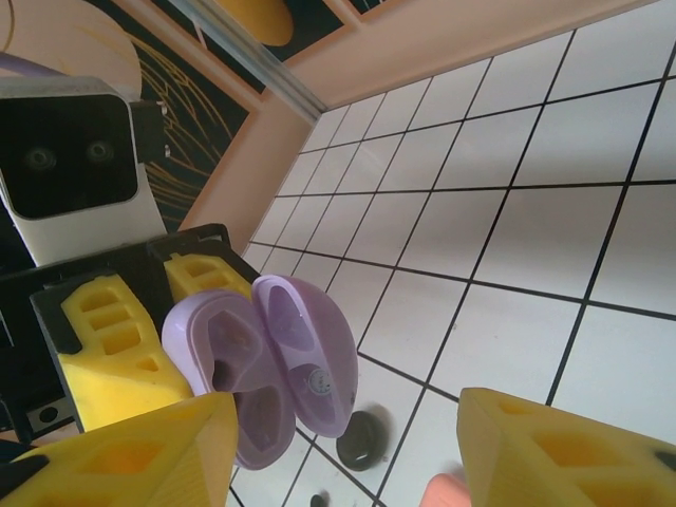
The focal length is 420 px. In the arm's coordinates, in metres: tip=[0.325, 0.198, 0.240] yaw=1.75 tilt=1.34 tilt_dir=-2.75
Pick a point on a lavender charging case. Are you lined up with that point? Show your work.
Lavender charging case: at (301, 354)
Going straight down, the gripper lands: below the image
Error right in the image: about -0.012 m
Error up in the image: about 0.018 m
Image right, in the arm's axes = (cos(yaw), sin(yaw)) = (cos(1.75), sin(1.75)) = (-0.178, 0.984)
Image up, in the arm's axes = (-sin(yaw), cos(yaw)) = (-0.984, -0.178)
Move = error right * image right + error up * image up = -0.012 * (-0.178, 0.984) + 0.018 * (-0.984, -0.178) = (-0.016, -0.015) m
Target = tip + move = (0.325, 0.198) + (-0.016, -0.015) = (0.309, 0.183) m
Length of the move = sqrt((-0.016)^2 + (-0.015)^2) = 0.022 m
Lined up (within 0.02 m)? 0.022 >= 0.02, so no
